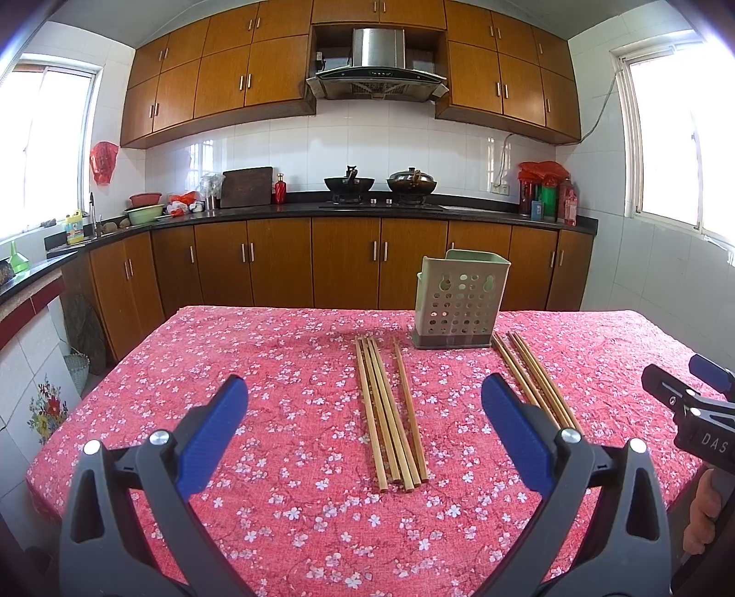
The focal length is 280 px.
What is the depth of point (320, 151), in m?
1.834
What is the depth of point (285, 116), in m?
1.694
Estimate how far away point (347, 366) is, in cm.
37.6
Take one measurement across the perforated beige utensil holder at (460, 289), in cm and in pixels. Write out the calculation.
Real size ≈ 15.3 cm
Edges: (457, 347), (465, 250)
Size in the image = sqrt((465 - 457)^2 + (347 - 250)^2) = 97 px
